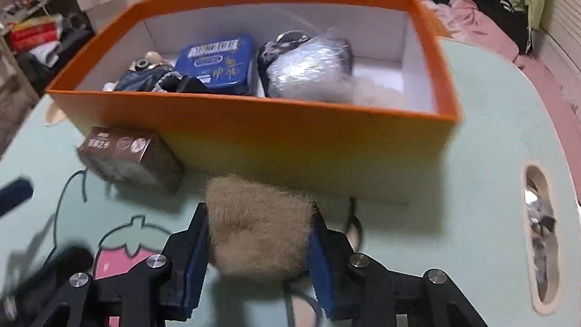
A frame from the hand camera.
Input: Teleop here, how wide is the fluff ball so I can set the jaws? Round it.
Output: Around 4 cm.
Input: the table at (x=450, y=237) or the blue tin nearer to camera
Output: The table.
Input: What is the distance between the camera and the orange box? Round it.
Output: Around 11 cm.
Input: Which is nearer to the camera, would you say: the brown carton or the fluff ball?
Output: The fluff ball.
